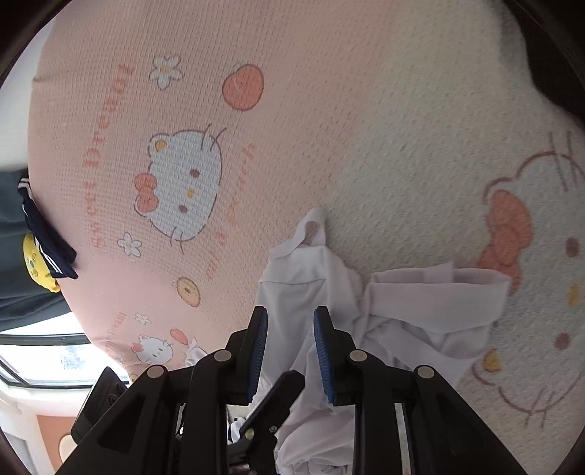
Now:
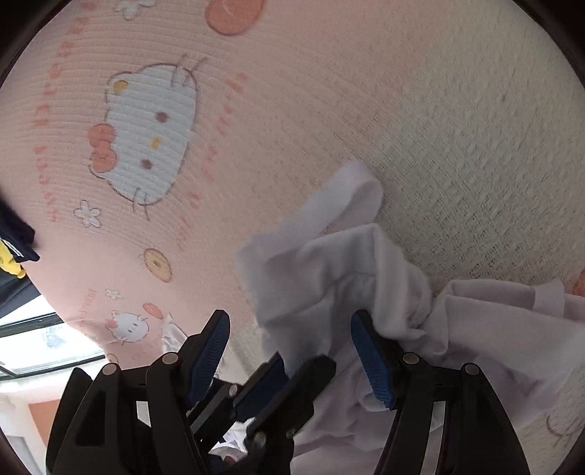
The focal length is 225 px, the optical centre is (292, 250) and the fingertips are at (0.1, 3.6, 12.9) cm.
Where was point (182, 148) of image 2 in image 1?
[212, 198]
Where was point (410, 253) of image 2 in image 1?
[350, 262]
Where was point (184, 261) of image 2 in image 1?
[212, 288]
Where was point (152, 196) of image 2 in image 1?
[187, 234]
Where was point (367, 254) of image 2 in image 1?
[322, 264]
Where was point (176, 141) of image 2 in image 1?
[207, 192]
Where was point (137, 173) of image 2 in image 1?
[175, 215]
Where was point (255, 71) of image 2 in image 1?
[260, 142]
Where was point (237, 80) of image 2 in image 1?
[249, 148]
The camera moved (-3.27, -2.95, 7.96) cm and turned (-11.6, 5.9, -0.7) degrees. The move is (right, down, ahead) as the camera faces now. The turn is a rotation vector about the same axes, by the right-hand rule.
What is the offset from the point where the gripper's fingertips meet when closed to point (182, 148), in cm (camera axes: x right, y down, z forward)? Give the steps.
In image 1: (212, 198)
Lens distortion: too large to triangulate
Depth by eye ≈ 22.9 cm
Right of the camera ≈ -13.3 cm
Down from the camera ≈ -12.3 cm
From the fingertips = (right, down, depth) − fingertips = (-13.3, -12.3, 22.9) − (0.1, 3.6, 12.9) = (-13.4, -15.9, 10.0) cm
Between the fingers? no
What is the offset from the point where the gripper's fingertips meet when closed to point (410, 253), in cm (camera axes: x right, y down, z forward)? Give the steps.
In image 1: (350, 262)
Lens distortion: too large to triangulate
Depth by eye ≈ 11.1 cm
Right of the camera ≈ 6.5 cm
Down from the camera ≈ 0.2 cm
From the fingertips = (right, down, depth) − fingertips = (6.5, 0.2, 11.1) − (0.1, 3.6, 12.9) = (6.4, -3.4, -1.8) cm
Between the fingers? no
